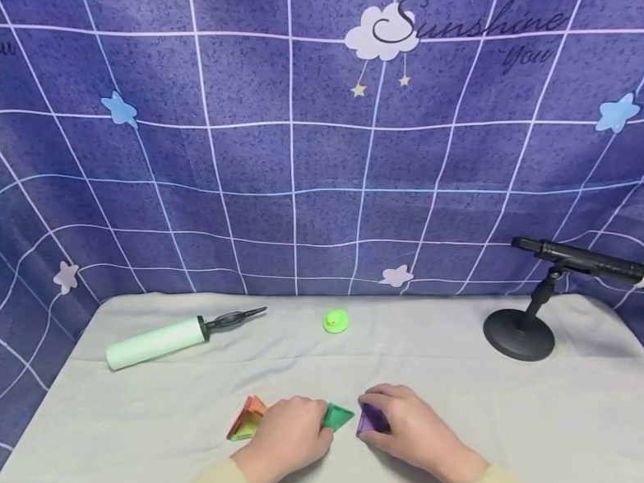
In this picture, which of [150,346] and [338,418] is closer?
[338,418]

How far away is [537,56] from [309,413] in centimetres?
55.4

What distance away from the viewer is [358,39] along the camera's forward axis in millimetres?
414

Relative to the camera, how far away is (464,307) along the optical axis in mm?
772

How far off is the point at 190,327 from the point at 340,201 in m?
0.361

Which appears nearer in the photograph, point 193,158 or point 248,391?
point 193,158

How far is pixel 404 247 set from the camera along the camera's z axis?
2.197ft

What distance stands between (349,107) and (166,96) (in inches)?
8.55

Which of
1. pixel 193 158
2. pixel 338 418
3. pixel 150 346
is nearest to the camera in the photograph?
pixel 193 158

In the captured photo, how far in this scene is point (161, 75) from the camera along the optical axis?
431mm

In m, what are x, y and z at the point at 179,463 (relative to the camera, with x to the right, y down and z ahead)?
(-0.198, 0.341, 0.534)

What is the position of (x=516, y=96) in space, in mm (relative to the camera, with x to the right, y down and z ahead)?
(241, -200, 499)

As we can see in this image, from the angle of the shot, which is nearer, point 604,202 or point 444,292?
point 604,202

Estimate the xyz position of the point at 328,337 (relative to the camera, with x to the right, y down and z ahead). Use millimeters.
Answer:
(11, 193, 711)

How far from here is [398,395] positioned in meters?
0.539

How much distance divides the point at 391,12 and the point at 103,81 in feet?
1.106

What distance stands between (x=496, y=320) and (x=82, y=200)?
2.461ft

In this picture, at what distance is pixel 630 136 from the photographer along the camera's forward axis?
1.748ft

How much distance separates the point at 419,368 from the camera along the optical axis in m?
0.661

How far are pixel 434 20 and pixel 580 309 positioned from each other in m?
0.654

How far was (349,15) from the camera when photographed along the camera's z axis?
1.302 ft

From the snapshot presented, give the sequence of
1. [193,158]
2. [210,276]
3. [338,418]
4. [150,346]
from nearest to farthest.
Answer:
[193,158] < [338,418] < [150,346] < [210,276]

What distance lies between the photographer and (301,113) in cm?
49.4
